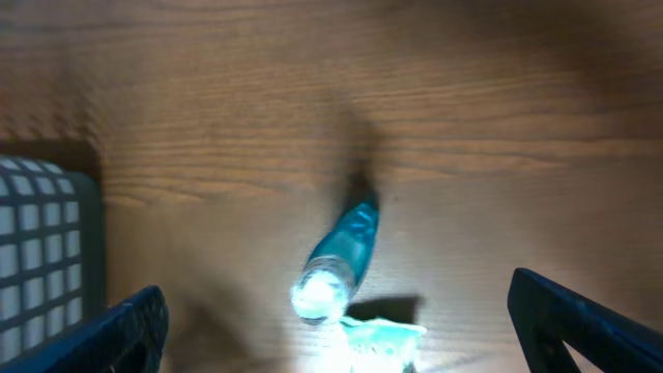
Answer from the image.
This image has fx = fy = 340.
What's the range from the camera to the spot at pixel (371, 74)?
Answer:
342 millimetres
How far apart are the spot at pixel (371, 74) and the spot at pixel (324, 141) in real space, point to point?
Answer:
83 millimetres
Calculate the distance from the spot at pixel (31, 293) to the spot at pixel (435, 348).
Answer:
382 millimetres
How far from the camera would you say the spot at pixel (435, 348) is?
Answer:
341 millimetres
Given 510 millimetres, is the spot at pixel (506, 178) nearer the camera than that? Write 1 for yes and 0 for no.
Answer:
1
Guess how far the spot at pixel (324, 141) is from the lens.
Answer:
353 millimetres
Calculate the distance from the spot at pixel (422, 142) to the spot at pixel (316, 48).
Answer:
147 millimetres
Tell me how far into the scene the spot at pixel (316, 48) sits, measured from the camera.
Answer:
351 millimetres
